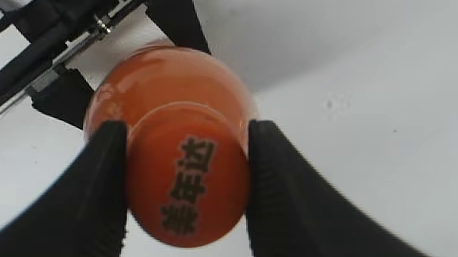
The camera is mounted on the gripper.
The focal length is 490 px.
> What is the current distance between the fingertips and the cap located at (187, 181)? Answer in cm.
1.3 cm
